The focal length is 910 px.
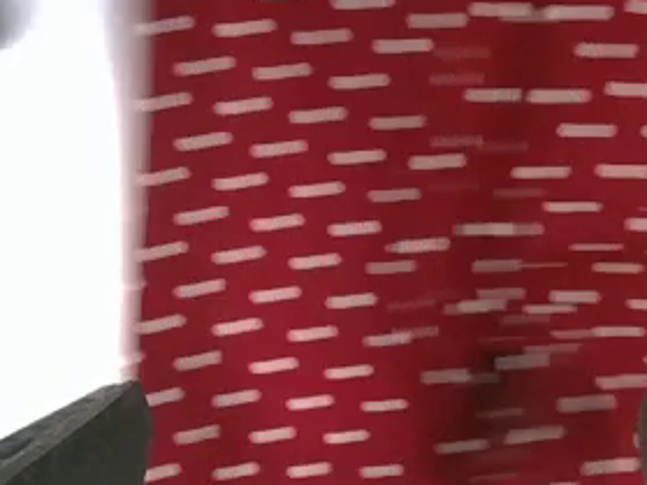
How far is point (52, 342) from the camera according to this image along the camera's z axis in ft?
0.777

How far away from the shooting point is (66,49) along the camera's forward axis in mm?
212

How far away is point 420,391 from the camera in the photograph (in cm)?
21.5

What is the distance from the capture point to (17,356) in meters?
0.239

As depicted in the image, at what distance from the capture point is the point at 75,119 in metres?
0.219

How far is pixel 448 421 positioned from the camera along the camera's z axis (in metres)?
0.216

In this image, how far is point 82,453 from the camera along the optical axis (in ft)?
0.420

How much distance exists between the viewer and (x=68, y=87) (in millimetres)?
216

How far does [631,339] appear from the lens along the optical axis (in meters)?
0.205
